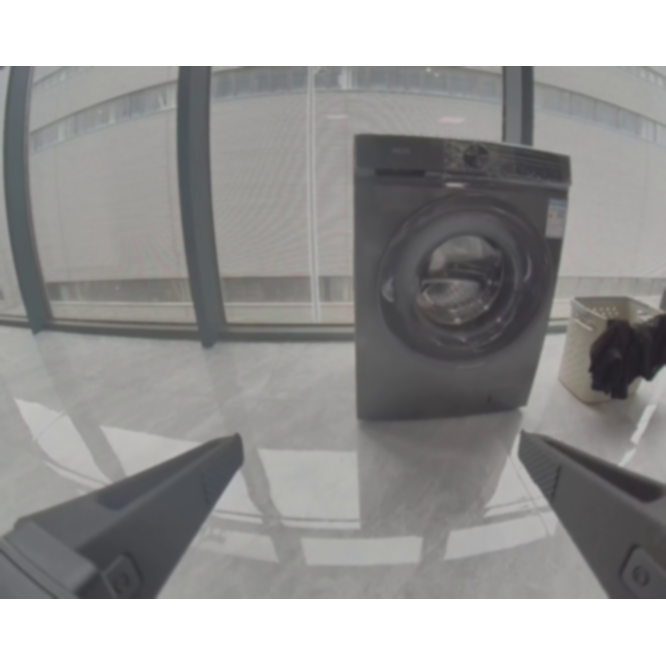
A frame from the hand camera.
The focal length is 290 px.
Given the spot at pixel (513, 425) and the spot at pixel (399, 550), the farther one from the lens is the spot at pixel (513, 425).
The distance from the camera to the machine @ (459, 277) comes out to 77.3 centimeters.
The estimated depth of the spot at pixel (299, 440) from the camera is 88.4 centimeters.
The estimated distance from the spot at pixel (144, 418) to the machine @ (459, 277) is 115.1 centimeters.
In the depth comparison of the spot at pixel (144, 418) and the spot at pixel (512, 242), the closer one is the spot at pixel (512, 242).
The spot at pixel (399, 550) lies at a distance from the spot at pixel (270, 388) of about 73.6 centimeters.
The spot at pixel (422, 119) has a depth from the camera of 104.0 centimeters.
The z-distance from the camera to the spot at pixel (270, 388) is 113.5 centimeters.
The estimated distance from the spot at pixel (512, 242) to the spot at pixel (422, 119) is 81.8 centimeters.
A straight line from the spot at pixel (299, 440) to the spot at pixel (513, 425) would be 68.1 centimeters long.
